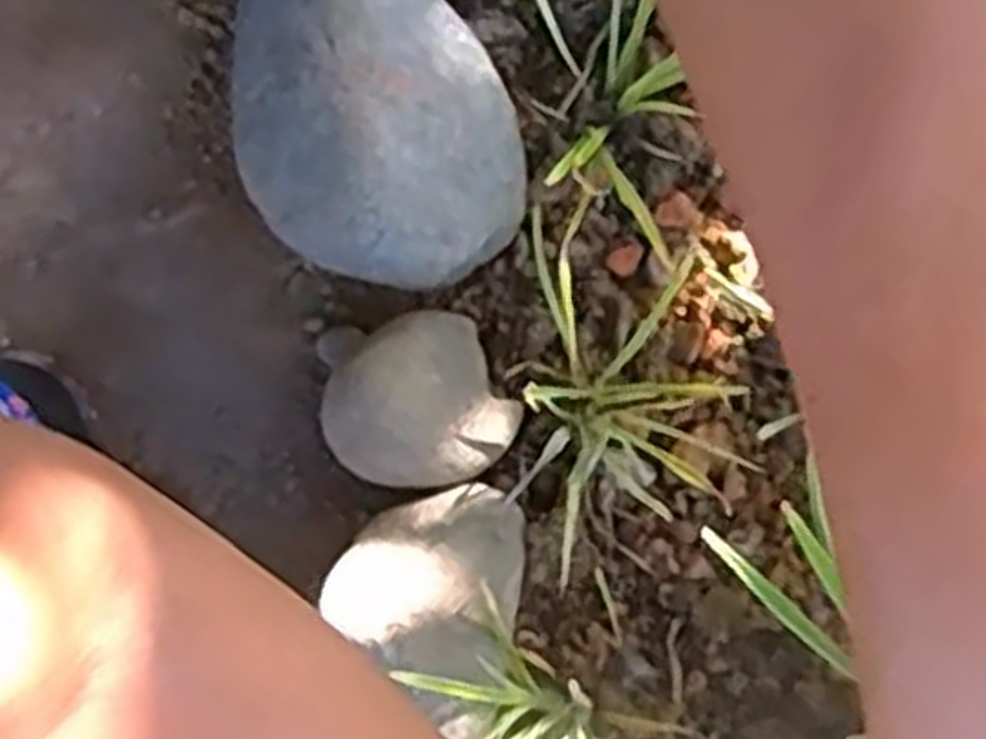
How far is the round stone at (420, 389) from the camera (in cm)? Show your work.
Edge pixels: (319, 407), (522, 407)
Actual size ≈ 9.3 cm
Size in the image = 522 - 319 = 203 px
Focal length ≈ 1230 px
Distance = focal length · actual size / size in the image = 1230 · 9.3 / 203 = 56.3 cm
